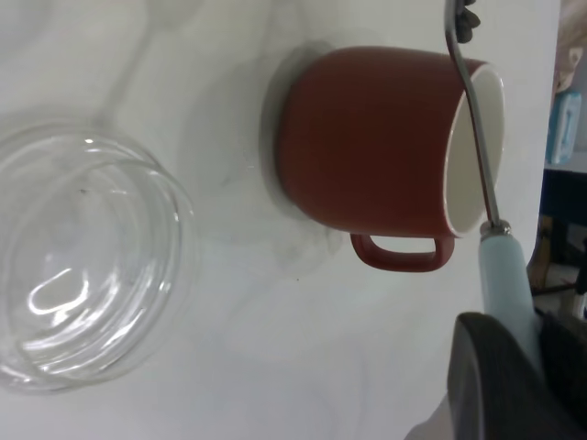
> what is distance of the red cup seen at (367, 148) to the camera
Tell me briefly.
Depth: 0.240 meters.
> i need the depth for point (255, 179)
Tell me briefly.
About 0.273 meters.
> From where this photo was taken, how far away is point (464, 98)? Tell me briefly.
0.235 meters from the camera.
